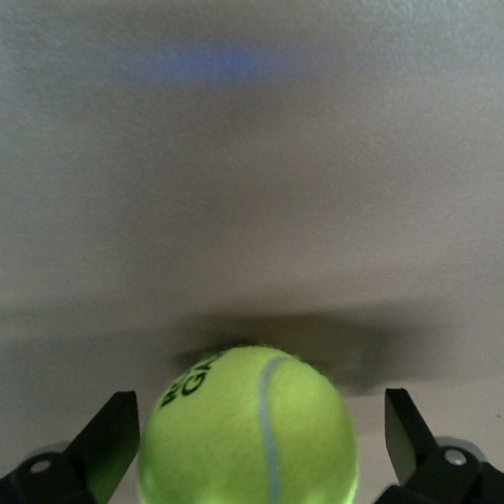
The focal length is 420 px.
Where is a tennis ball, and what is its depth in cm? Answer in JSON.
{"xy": [249, 428], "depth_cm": 11.2}
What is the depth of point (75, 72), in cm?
10.9
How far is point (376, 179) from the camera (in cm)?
12.3
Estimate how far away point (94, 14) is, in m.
0.10
